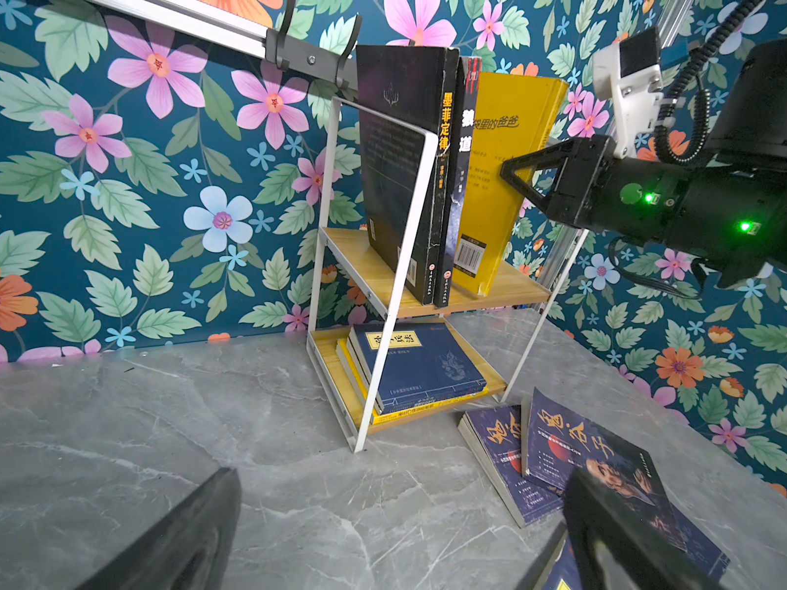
the yellow label at (405, 339) L-R distance from jaws: 0.6 centimetres to the right.
Camera frame vertical offset sign from the gripper axis for the yellow book at (519, 101): Up.
required lateral move for the yellow book at (519, 101): Right.
